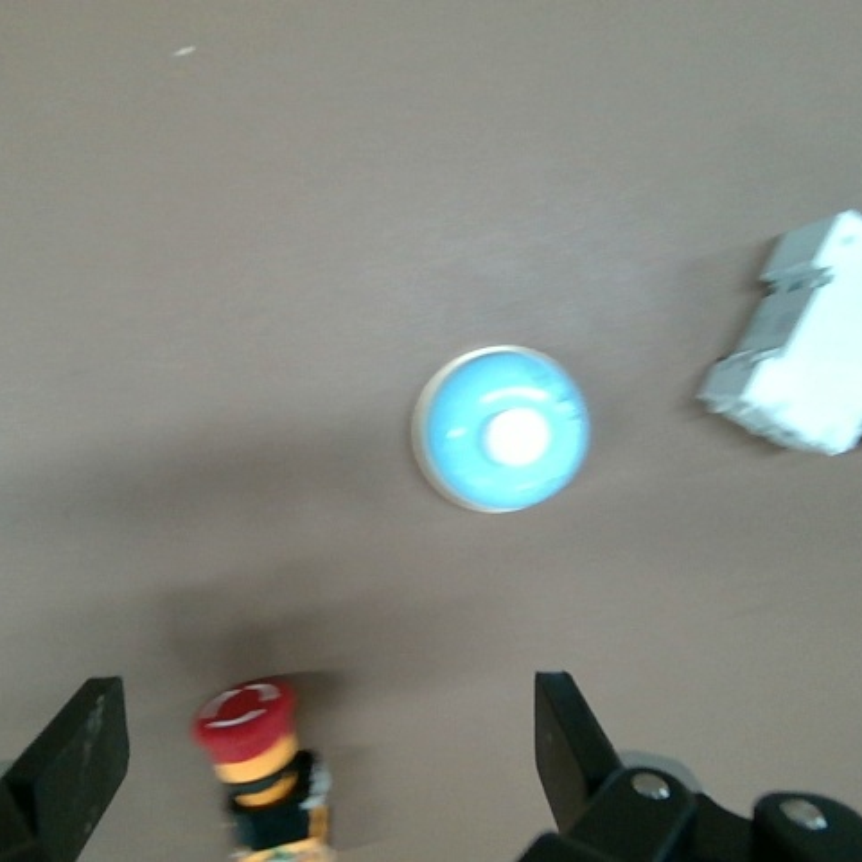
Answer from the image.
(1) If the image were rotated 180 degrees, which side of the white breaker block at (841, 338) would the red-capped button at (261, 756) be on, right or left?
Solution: right
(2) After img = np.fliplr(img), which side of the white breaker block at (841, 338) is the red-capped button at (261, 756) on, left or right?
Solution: right
